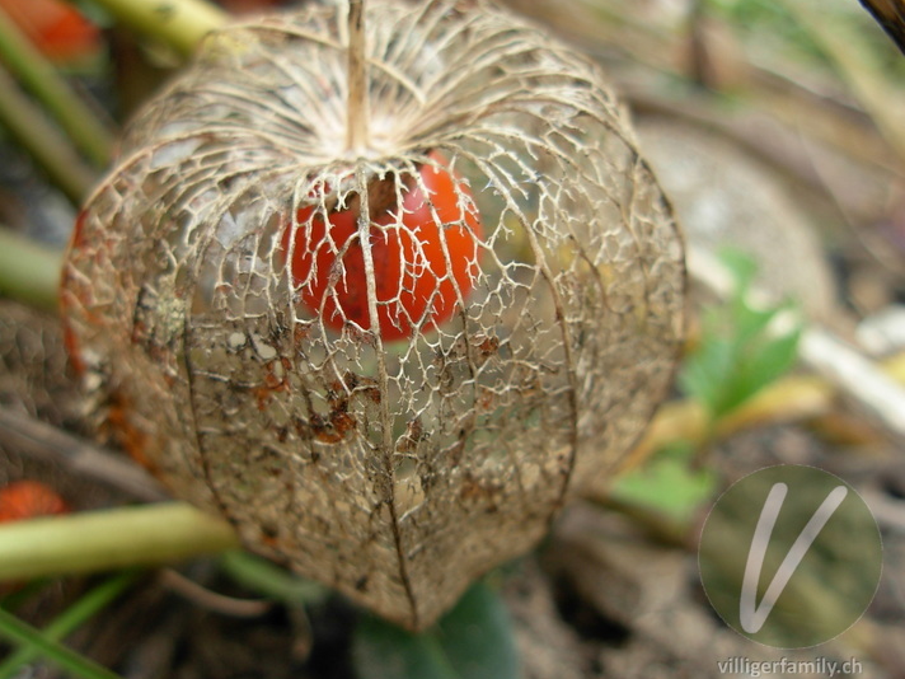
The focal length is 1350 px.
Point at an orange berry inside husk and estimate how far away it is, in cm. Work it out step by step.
Location: (398, 253)
Opposite edges: (296, 286), (479, 220)
Span in the image = sqrt((479 - 296)^2 + (286 - 220)^2) = 195 px
Real span ≈ 1.4 cm
Distance from the camera = focal length * real span / span in the image = 1350 * 1.4 / 195 = 9.7 cm
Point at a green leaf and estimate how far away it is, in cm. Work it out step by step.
Location: (737, 347)
Opposite edges: (714, 418), (754, 265)
Span in the image = sqrt((754 - 714)^2 + (418 - 265)^2) = 158 px
Real span ≈ 1.5 cm
Distance from the camera = focal length * real span / span in the image = 1350 * 1.5 / 158 = 12.8 cm
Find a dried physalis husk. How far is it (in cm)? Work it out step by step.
Location: (388, 333)
Opposite edges: (83, 364), (673, 226)
Span in the image = sqrt((673 - 83)^2 + (364 - 226)^2) = 606 px
Real span ≈ 4.5 cm
Distance from the camera = focal length * real span / span in the image = 1350 * 4.5 / 606 = 10.0 cm
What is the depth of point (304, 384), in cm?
9.5
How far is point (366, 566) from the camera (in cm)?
10.0
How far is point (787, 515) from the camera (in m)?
0.130
